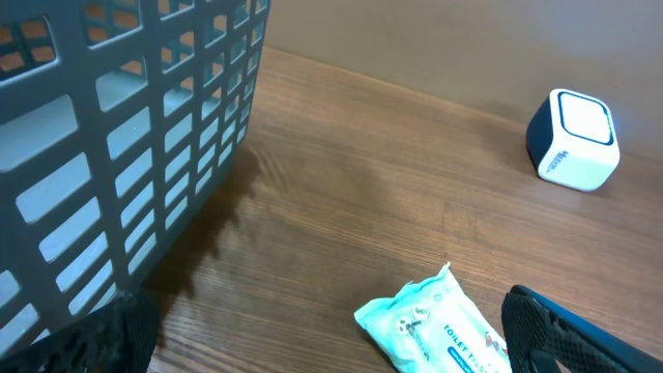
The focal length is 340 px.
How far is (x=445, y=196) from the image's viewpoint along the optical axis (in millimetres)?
384

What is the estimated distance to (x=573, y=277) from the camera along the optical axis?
33.2 centimetres

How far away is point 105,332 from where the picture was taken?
0.235 ft

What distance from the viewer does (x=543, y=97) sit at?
1.816ft

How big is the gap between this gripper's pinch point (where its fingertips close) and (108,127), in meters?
0.11

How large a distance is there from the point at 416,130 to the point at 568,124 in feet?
0.64

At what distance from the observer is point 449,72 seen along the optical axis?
0.56 metres

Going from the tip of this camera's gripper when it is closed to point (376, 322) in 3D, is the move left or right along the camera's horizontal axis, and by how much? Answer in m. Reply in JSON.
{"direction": "right", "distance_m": 0.031}

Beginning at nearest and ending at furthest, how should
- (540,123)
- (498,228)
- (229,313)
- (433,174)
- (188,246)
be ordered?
1. (229,313)
2. (188,246)
3. (498,228)
4. (433,174)
5. (540,123)

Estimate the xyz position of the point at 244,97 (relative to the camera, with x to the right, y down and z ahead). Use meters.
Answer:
(-0.073, -0.074, 0.280)

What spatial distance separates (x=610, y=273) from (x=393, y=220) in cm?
23.7

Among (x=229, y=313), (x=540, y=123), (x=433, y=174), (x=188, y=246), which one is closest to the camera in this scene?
(x=229, y=313)

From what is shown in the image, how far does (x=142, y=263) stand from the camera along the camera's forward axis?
0.664ft

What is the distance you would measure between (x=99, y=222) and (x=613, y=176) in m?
0.64

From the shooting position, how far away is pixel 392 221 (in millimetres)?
335

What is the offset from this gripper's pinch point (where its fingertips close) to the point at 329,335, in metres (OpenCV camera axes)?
(-0.001, 0.071, 0.142)

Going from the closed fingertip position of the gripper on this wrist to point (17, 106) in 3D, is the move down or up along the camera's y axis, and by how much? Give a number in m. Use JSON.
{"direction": "up", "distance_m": 0.055}

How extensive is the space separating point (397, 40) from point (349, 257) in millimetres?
405

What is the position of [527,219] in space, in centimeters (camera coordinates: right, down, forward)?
(22.5, 3.7, 38.5)

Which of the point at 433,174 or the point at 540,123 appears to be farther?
the point at 540,123

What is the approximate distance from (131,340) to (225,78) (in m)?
0.18

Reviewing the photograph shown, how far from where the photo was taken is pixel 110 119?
0.12 metres

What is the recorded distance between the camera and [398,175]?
0.39m

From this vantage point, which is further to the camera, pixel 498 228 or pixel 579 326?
pixel 498 228

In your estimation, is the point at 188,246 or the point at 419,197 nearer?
the point at 188,246

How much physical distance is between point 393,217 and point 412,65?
33.5 cm

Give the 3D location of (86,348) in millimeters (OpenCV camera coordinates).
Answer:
(-49, 32, 67)
